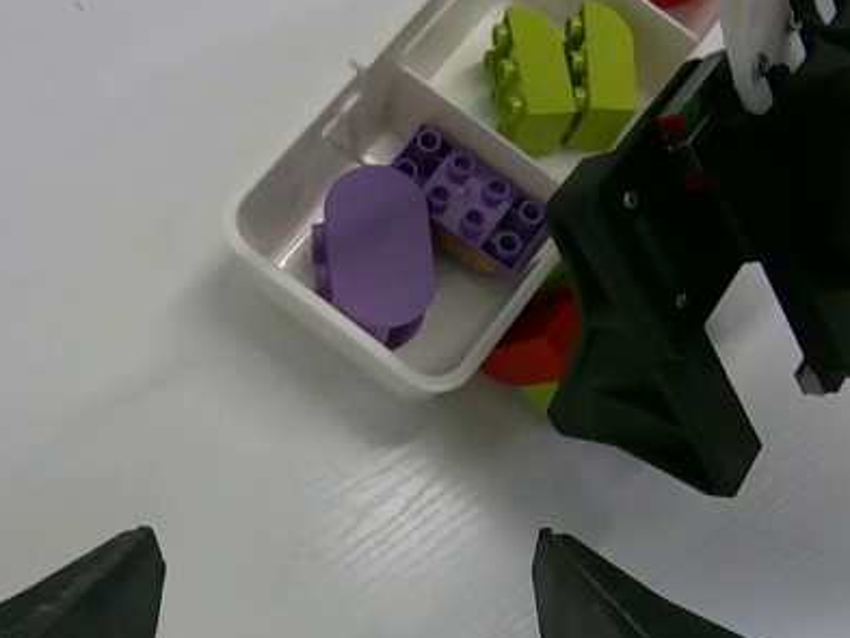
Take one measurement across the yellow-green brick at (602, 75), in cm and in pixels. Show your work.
True span: about 2.4 cm
Edges: (572, 75), (634, 75)
Span in the image = 634 - 572 = 62 px
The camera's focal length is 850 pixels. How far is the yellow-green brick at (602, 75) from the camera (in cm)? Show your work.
Distance = focal length * true span / span in the image = 850 * 2.4 / 62 = 32.9 cm
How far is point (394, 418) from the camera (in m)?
0.328
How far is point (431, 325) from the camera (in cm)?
33.5
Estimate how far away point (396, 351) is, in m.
0.332
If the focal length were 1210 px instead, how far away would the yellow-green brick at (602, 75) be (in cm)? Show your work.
Distance = focal length * true span / span in the image = 1210 * 2.4 / 62 = 46.8 cm
